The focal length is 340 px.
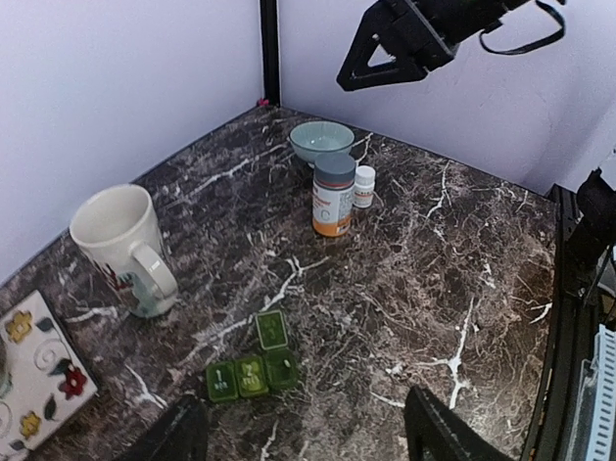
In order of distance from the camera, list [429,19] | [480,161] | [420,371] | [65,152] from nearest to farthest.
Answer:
[429,19], [420,371], [65,152], [480,161]

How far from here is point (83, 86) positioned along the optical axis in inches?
16.88

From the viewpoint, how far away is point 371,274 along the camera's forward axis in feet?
1.369

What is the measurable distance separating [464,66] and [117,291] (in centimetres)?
68.8

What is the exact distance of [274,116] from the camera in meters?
0.744

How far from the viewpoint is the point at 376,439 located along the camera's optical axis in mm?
271

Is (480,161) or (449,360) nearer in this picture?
(449,360)

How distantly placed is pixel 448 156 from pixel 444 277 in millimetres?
385

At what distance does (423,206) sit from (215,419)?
49.6 centimetres

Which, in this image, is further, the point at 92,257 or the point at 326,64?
the point at 326,64

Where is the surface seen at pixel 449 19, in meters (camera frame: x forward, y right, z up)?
(0.195, 0.103, 0.152)

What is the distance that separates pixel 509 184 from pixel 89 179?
2.560 feet

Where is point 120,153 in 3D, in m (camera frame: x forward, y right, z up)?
(0.546, -0.346, 0.144)

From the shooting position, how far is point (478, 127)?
61.7cm

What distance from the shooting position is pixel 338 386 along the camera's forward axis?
0.313 metres

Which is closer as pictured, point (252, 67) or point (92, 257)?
point (92, 257)

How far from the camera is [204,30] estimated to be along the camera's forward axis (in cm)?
58.9

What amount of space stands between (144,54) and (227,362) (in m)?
0.536

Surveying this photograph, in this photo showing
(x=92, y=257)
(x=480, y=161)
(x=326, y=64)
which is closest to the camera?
(x=92, y=257)

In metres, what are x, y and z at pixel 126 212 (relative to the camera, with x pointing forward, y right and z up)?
(0.332, -0.199, 0.020)

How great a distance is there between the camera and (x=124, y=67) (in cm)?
48.0

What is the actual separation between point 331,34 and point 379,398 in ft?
2.364

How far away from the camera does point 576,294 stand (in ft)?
1.213
